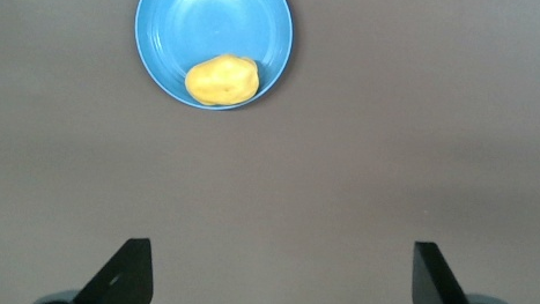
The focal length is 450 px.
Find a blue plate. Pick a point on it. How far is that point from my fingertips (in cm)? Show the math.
Where the fingertips would meet: pixel (286, 251), depth ≈ 16.4 cm
Blue plate: pixel (212, 5), depth ≈ 57.9 cm
Forward = object depth − fingertip depth = 57.9 − 16.4 = 41.5 cm
Right of the fingertips ≈ -12.4 cm
Down from the fingertips ≈ -16.8 cm
Straight-line distance = √(forward² + right² + down²) = √(41.5² + (-12.4)² + (-16.8)²) = 46.5 cm
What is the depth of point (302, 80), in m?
0.596
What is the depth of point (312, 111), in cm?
60.2
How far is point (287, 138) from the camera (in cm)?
60.7
